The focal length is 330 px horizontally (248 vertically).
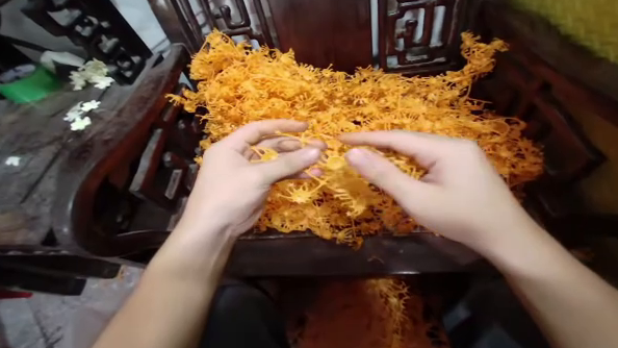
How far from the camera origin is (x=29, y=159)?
1.652ft

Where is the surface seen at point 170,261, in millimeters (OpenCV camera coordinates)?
(-106, 86, 253)

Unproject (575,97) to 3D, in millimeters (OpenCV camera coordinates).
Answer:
(319, -122, 397)

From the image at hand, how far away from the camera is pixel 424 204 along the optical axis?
0.21m

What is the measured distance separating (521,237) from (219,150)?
22.5 cm

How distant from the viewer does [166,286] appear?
0.842 ft

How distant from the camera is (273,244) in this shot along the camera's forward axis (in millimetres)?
557

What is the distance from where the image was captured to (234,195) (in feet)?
0.81

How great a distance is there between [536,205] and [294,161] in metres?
0.43

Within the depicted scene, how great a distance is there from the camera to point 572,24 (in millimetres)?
450

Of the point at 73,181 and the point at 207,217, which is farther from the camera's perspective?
the point at 73,181

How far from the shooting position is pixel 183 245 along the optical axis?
25.1 cm

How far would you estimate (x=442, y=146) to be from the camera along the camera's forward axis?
0.21 meters

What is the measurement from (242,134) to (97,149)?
0.24m

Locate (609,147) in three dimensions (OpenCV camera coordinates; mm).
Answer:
(398, -49, 451)

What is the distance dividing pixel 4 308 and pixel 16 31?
996 mm

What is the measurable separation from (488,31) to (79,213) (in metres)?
0.70

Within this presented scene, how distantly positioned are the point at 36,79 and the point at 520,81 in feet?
2.95

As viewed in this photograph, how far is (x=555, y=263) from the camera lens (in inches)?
8.29
